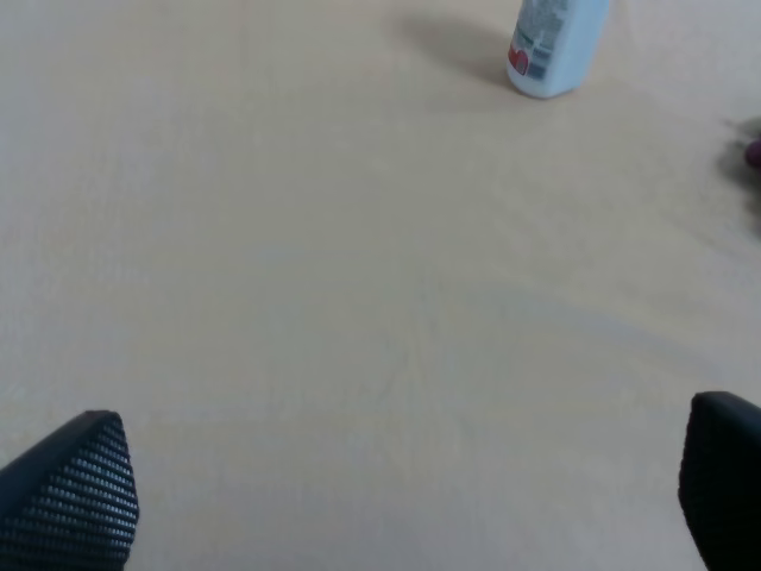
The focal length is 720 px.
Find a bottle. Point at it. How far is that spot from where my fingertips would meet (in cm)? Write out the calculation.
Where the fingertips would meet: pixel (406, 455), depth ≈ 12.0 cm
Bottle: pixel (553, 45), depth ≈ 49.4 cm
Ahead = object depth - fingertip depth = 49.4 - 12.0 = 37.4 cm
Right of the fingertips ≈ 11.1 cm
Down from the fingertips ≈ -19.1 cm
Total distance = √(ahead² + right² + down²) = √(37.4² + 11.1² + (-19.1)²) = 43.4 cm
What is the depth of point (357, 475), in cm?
36.8
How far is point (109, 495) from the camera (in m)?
0.107
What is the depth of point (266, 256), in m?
0.437
